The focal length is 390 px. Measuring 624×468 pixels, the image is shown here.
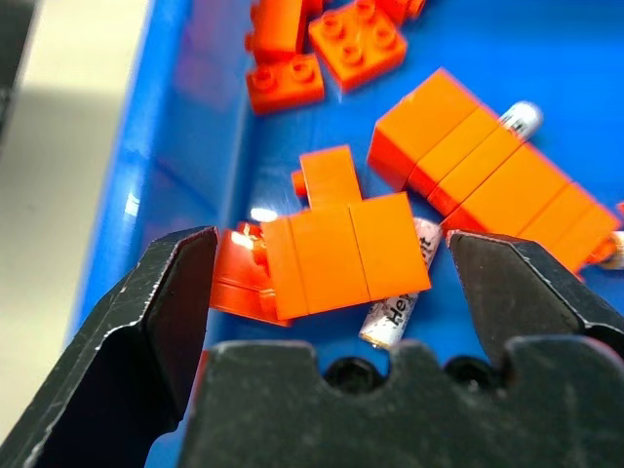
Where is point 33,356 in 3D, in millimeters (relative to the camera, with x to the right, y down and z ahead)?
(-99, 44, 137)

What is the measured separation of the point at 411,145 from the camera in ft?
0.397

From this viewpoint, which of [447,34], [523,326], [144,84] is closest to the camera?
[523,326]

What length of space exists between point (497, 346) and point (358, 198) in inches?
2.50

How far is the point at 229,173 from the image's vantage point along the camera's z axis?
0.139 m

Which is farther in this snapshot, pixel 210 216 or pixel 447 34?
pixel 447 34

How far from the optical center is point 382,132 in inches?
4.84

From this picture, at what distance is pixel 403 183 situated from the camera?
13.5 centimetres

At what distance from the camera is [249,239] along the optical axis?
0.127 m

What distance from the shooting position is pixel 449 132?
0.400 feet

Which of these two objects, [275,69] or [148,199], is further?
[275,69]

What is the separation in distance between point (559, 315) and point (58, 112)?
0.634 ft

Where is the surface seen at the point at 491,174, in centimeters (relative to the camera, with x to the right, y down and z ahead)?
(5.7, -1.8, 11.8)

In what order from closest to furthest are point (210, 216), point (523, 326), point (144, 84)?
point (523, 326) < point (144, 84) < point (210, 216)

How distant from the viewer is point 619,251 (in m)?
0.121

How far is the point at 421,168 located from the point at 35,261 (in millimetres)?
147

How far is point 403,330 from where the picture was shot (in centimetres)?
12.5

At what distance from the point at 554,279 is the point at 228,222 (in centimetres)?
10.0

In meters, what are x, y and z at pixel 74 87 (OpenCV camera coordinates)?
(-0.103, -0.065, 0.169)

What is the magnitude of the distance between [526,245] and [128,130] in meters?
0.092

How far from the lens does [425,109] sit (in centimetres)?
12.4

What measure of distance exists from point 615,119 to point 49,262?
0.742 feet
